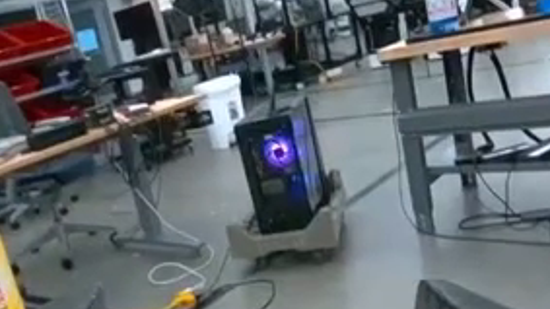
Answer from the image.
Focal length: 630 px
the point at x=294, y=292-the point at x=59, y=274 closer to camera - The point at x=294, y=292
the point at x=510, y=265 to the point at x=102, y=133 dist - 5.5 ft
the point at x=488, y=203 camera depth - 9.6 ft
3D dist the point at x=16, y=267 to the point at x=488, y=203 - 8.2 ft
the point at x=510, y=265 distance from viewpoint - 7.7 ft
